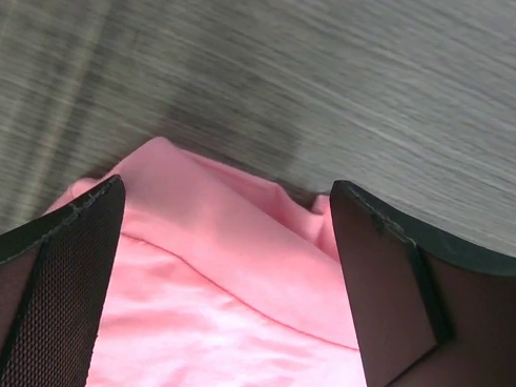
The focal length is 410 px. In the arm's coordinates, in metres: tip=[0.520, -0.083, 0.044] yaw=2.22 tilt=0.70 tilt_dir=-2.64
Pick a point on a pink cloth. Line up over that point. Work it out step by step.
Pink cloth: pixel (226, 294)
Where the gripper would land: (224, 169)
Offset right in the picture ≈ 0.002 m
Offset up in the picture ≈ -0.060 m
Picture right, in the arm's axes = (cos(yaw), sin(yaw)) = (cos(2.22), sin(2.22)) = (-0.605, 0.797)
Picture up, in the arm's axes = (-sin(yaw), cos(yaw)) = (-0.797, -0.605)
Move = offset right × picture right + offset up × picture up = 0.002 × (-0.605, 0.797) + (-0.060) × (-0.797, -0.605) = (0.047, 0.038) m
Goal = tip + move = (0.520, -0.083) + (0.047, 0.038) = (0.567, -0.045) m
Length of the move = √(0.047² + 0.038²) = 0.060 m
Lined up before moving (within 0.02 m)? 0.060 ≥ 0.02, so no
